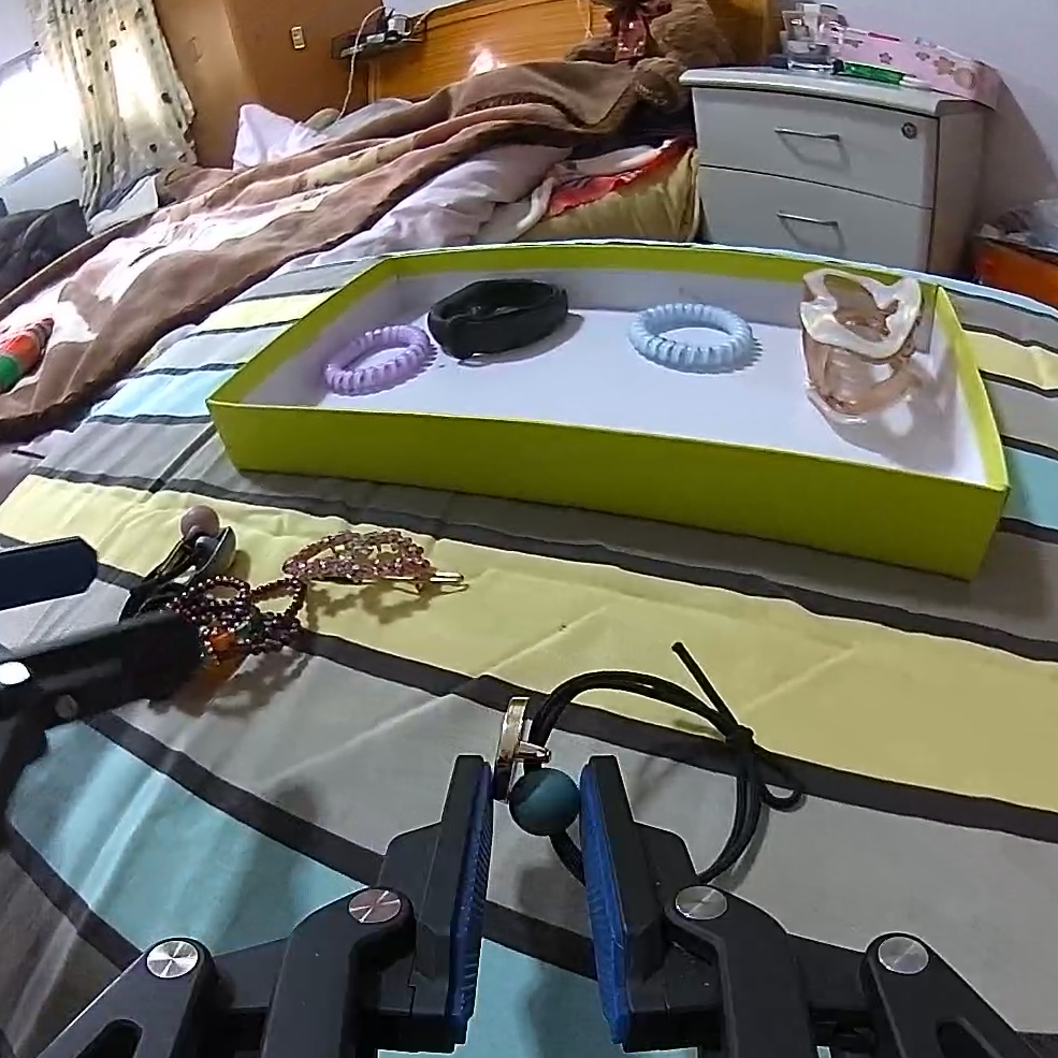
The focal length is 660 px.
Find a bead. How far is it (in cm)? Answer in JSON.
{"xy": [542, 800], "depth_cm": 11.4}
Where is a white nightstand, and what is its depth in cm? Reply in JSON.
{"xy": [829, 165], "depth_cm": 71.2}
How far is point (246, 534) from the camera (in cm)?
22.4
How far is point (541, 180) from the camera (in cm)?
83.6
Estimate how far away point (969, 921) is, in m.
0.104
